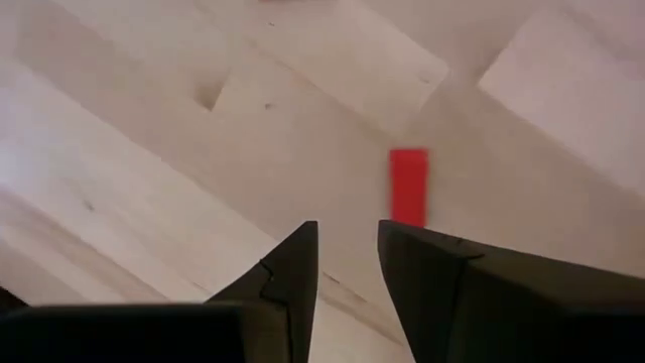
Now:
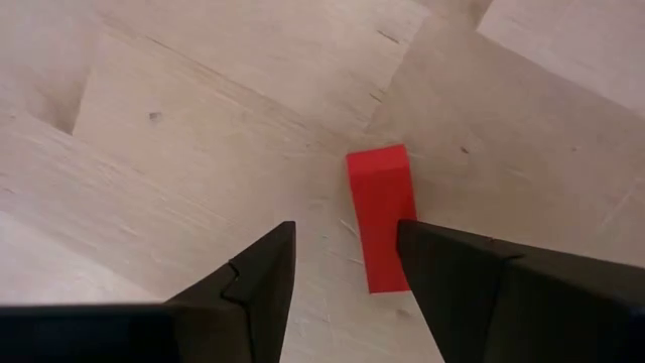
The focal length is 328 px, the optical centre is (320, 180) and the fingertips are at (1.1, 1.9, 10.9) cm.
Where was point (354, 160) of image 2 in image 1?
[394, 154]
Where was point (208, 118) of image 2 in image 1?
[303, 112]
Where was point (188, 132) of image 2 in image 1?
[289, 119]
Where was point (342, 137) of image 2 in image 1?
[388, 136]
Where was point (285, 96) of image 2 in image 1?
[356, 106]
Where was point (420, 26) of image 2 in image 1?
[445, 77]
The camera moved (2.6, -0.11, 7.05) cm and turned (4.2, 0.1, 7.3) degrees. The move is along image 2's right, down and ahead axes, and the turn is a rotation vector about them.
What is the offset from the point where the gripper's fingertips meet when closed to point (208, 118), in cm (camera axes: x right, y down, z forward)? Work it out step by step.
Same point in image 1: (303, 112)
Lens distortion: small
Corrected for the turn = (303, 112) rotated by (-4.2, -0.1, -7.3) degrees = (296, 139)
Disparity in x = 296 - 208 = 88 px
Pixels from centre = 296 - 320 = -24 px
Depth = (focal length * move right - pixels from centre * move ahead) / disparity = (328 * 2.6 - (-24) * 7.05) / 88 = (852.8 - (-169.2)) / 88 = 1022 / 88 = 11.6 cm
Right of the camera = (x - centre x) * depth / focal length = (208 - 320) * 11.6 / 328 = -4.0 cm
Down from the camera = (y - centre y) * depth / focal length = (118 - 180) * 11.6 / 328 = -2.2 cm
Offset = (right, down, depth) - fingertips = (-4.0, -2.2, 11.6) - (1.1, 1.9, 10.9) = (-5.1, -4.1, 0.7) cm
Would the fingertips close on that exact spot? no
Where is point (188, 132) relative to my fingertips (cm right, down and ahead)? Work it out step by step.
Same point in image 1: (289, 119)
Lens distortion: small
Corrected for the turn = (289, 119) rotated by (-4.2, -0.1, -7.3) degrees = (283, 148)
Disparity in x = 283 - 188 = 95 px
Pixels from centre = 283 - 320 = -37 px
Depth = (focal length * move right - pixels from centre * move ahead) / disparity = (328 * 2.6 - (-37) * 7.05) / 95 = (852.8 - (-260.85)) / 95 = 1113.65 / 95 = 11.7 cm
Right of the camera = (x - centre x) * depth / focal length = (188 - 320) * 11.7 / 328 = -4.7 cm
Down from the camera = (y - centre y) * depth / focal length = (132 - 180) * 11.7 / 328 = -1.7 cm
Offset = (right, down, depth) - fingertips = (-4.7, -1.7, 11.7) - (1.1, 1.9, 10.9) = (-5.8, -3.6, 0.8) cm
Would the fingertips close on that exact spot? no
